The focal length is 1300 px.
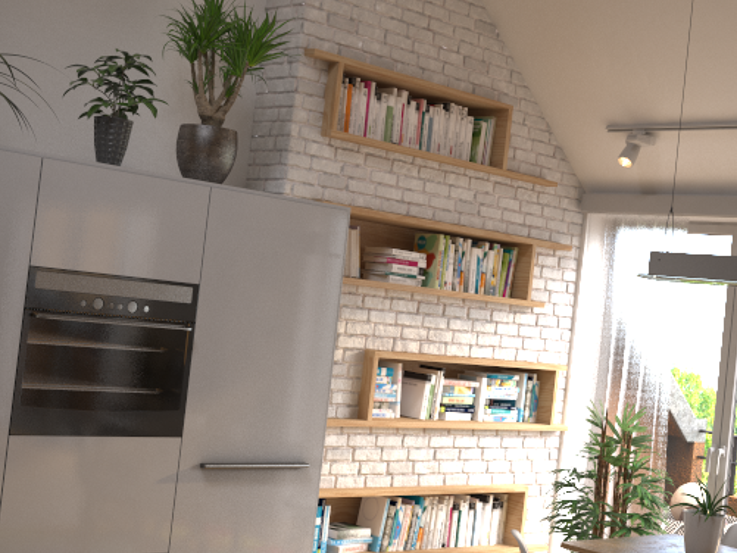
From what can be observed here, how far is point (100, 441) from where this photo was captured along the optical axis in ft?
15.8

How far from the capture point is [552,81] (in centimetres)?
700

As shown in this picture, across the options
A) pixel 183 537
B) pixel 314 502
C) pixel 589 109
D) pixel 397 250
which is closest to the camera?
pixel 183 537

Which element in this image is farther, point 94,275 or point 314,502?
point 314,502

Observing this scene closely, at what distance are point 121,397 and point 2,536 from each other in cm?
65

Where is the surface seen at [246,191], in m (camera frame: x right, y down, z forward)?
(-0.49, -0.34, 5.23)

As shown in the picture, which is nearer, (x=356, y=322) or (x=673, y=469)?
(x=356, y=322)

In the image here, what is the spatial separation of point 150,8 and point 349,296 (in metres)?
1.65

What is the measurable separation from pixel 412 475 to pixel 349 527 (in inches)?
16.4

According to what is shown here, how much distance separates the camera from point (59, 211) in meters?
4.65

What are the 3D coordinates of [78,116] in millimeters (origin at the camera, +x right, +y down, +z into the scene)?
(-1241, -684, 5564)

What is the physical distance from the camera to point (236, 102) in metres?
6.13

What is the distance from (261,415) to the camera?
17.5ft

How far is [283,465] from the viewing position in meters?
5.40

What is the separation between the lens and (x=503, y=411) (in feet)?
23.7

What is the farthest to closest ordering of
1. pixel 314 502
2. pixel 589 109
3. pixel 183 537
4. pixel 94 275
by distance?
pixel 589 109, pixel 314 502, pixel 183 537, pixel 94 275

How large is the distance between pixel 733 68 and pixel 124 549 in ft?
11.7

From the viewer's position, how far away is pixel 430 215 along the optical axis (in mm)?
6669

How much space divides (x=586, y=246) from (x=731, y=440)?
1.36m

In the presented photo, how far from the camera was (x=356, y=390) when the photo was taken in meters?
6.39

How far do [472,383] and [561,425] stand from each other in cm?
71

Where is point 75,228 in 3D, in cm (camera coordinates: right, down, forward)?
(-106, -17, 470)

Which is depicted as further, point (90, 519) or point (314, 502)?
point (314, 502)
